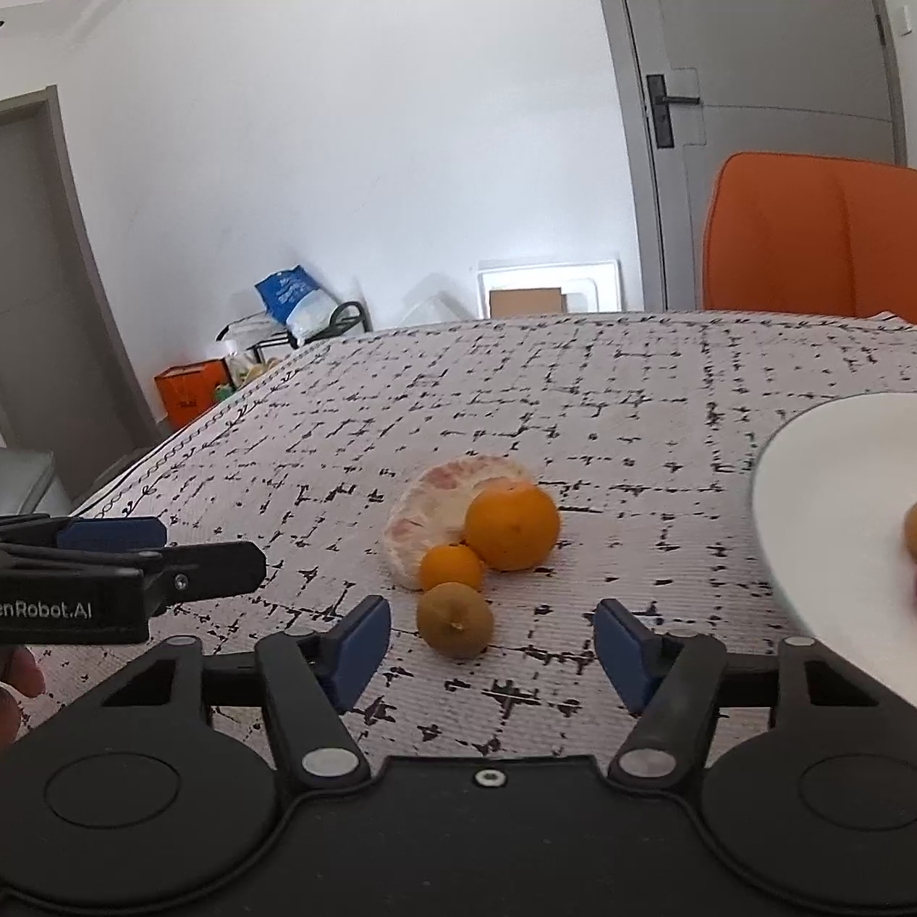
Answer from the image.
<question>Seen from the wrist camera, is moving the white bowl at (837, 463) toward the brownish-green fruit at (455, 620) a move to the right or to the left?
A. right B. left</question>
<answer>B.</answer>
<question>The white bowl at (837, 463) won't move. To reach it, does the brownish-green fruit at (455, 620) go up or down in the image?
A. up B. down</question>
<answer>A.</answer>
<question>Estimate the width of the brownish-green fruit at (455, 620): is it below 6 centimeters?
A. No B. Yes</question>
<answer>B.</answer>
